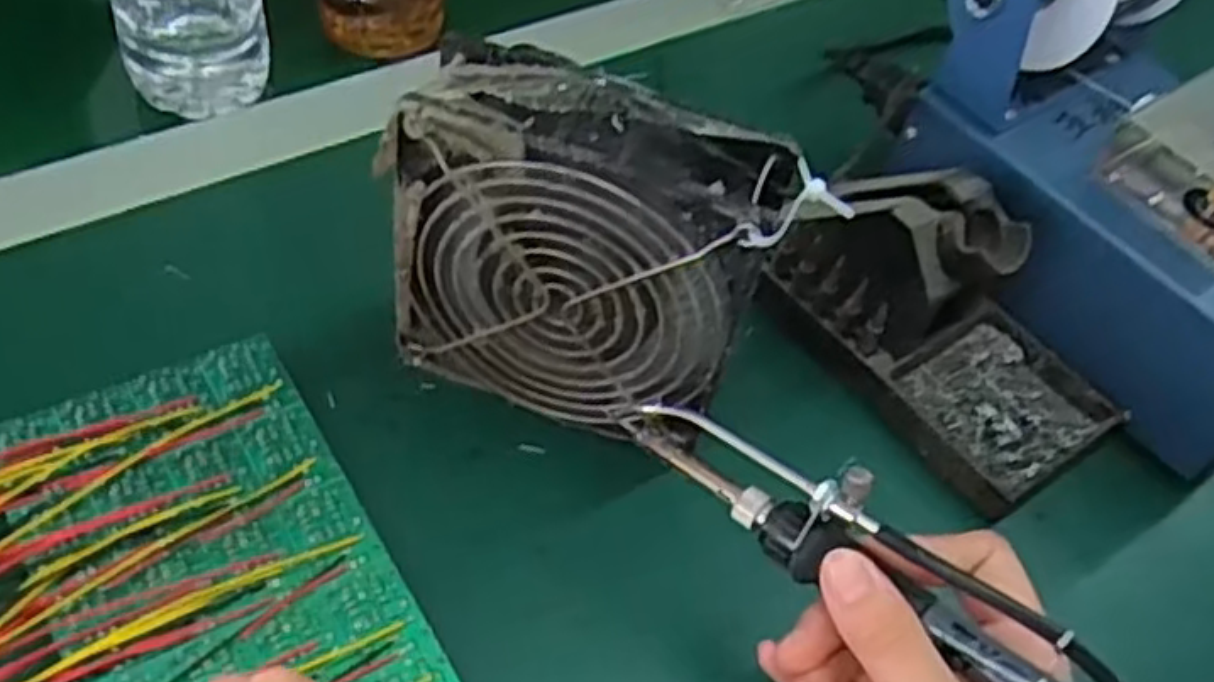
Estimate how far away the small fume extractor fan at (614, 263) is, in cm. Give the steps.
Endpoints: (439, 59), (855, 215)
Real size ~ 15.2 cm
Apparent size = sqrt((855 - 439)**2 + (215 - 59)**2) = 444 px
Focal length ~ 1070 px
Distance from the camera = focal length * real size / apparent size = 1070 * 15.2 / 444 = 36.6 cm
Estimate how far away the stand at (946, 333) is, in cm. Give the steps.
Endpoints: (835, 185), (1095, 445)
Real size ~ 14.3 cm
Apparent size = sqrt((1095 - 835)**2 + (445 - 185)**2) = 368 px
Distance from the camera = focal length * real size / apparent size = 1070 * 14.3 / 368 = 41.6 cm
